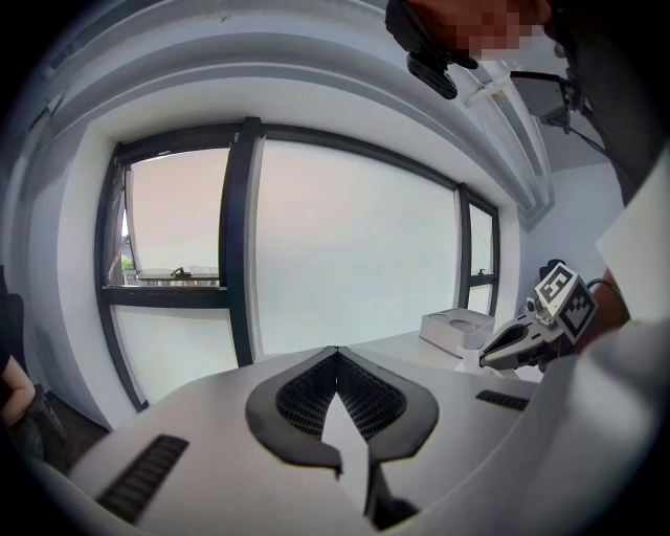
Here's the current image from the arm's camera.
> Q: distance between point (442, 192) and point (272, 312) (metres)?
1.477
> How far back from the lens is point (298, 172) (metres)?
0.727
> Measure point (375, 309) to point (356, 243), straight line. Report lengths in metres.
0.413
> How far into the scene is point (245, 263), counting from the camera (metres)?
0.635
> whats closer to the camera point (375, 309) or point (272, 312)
point (272, 312)
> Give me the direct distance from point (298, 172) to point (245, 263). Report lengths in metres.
0.524
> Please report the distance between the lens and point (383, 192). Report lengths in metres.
0.888
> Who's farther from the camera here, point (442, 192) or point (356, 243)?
point (442, 192)
